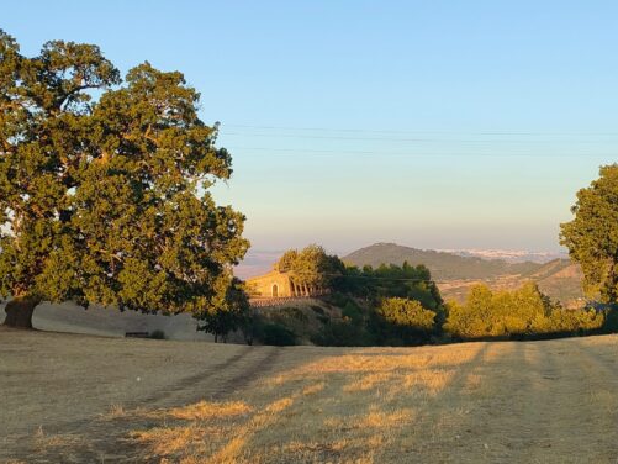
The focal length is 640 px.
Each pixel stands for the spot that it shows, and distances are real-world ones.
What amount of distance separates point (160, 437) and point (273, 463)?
299 cm

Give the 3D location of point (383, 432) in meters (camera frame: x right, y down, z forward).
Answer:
(1.28, 3.46, 11.10)

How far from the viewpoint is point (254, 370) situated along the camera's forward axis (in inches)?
922

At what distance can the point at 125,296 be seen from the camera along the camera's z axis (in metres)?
31.0

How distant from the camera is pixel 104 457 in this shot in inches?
395

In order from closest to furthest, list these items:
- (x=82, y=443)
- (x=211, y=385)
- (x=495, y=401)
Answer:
(x=82, y=443) → (x=495, y=401) → (x=211, y=385)

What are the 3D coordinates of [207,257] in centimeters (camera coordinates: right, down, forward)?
(-537, 134, 3421)

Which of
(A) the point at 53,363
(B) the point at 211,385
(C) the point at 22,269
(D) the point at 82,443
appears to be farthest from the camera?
(C) the point at 22,269

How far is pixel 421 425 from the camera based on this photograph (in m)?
11.8

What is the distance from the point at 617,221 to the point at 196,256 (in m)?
30.8

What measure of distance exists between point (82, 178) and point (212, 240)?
7.30 meters

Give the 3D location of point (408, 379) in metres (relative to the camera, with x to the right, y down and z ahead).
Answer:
(2.91, 4.30, 18.74)

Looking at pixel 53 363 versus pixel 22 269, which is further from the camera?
pixel 22 269

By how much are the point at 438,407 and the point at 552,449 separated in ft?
13.2

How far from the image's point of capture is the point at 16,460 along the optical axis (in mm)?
9487

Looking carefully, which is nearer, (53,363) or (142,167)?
(53,363)

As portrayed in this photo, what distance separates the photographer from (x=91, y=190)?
1205 inches

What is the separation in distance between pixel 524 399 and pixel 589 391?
1.82m

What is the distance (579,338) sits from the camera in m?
38.7

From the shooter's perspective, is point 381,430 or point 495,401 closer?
point 381,430

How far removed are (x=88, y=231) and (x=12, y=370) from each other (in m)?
11.2

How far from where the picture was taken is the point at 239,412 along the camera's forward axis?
14.0 m

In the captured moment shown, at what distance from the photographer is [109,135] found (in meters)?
33.6
